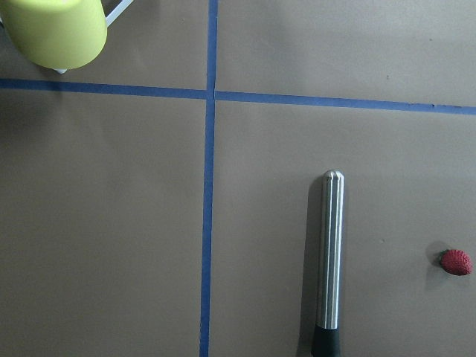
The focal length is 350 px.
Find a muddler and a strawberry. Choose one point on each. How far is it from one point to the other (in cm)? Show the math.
Muddler: pixel (330, 260), depth ≈ 37.9 cm
Strawberry: pixel (456, 262), depth ≈ 39.2 cm
Gap in the image plane ≈ 14.7 cm
Depth gap = 39.2 − 37.9 = 1.3 cm
Distance = √(gap in the image plane² + depth gap²) = √(14.7² + 1.3²) = 14.8 cm
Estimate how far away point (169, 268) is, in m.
0.371
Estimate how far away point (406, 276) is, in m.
0.411
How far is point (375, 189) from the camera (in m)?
0.403
